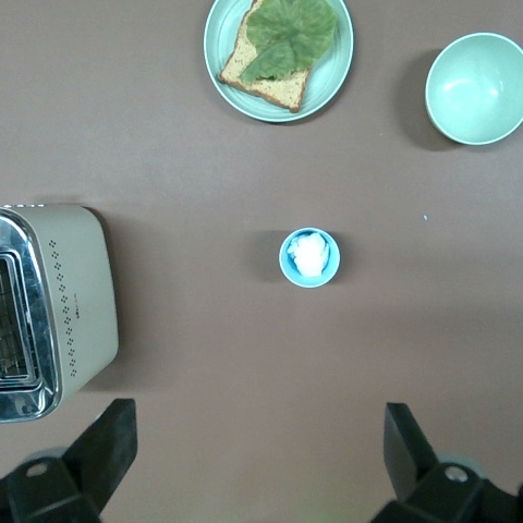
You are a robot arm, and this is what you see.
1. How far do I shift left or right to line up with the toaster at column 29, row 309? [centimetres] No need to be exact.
left by 28
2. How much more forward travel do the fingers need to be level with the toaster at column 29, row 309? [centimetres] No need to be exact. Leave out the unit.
30
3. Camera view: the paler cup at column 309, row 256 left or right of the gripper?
right
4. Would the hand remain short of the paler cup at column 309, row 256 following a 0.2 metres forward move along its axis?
Yes
